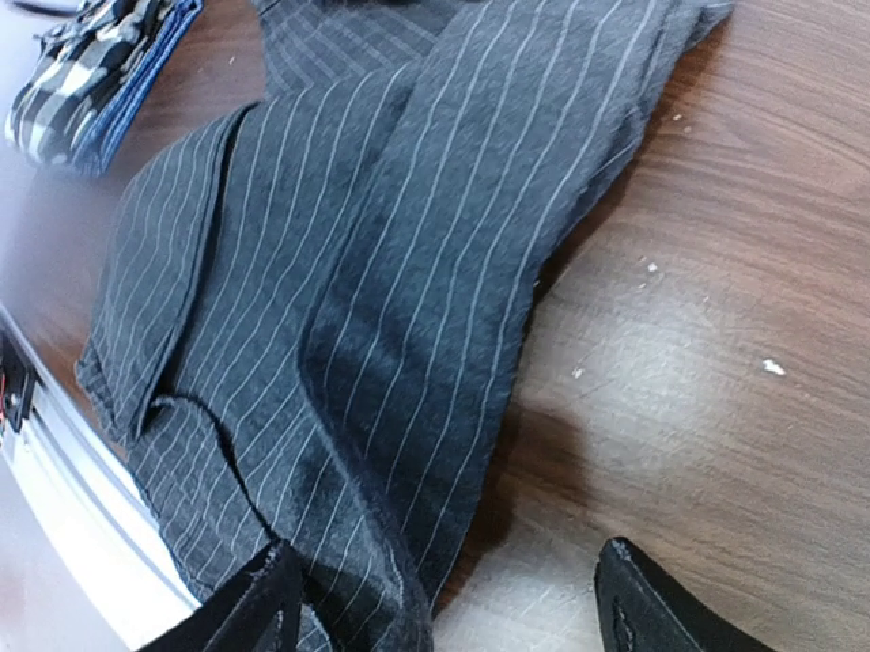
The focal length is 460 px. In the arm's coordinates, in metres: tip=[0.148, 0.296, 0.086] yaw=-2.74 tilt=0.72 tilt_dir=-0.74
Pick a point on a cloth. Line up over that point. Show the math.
Cloth: pixel (373, 213)
Spot straight below the gripper: (519, 512)
Offset right in the image ≈ -0.039 m
Offset up in the image ≈ 0.107 m
Image right, in the arm's axes = (cos(yaw), sin(yaw)) = (cos(-2.74), sin(-2.74)) = (-0.920, -0.391)
Image up, in the arm's axes = (-sin(yaw), cos(yaw)) = (0.391, -0.920)
Move = offset right * image right + offset up * image up = -0.039 * (-0.920, -0.391) + 0.107 * (0.391, -0.920) = (0.078, -0.083) m
Goal = tip + move = (0.148, 0.296) + (0.078, -0.083) = (0.226, 0.213) m
Length of the move = sqrt(0.078^2 + (-0.083)^2) = 0.114 m
Lined up before the move (within 0.02 m)? 0.114 >= 0.02, so no
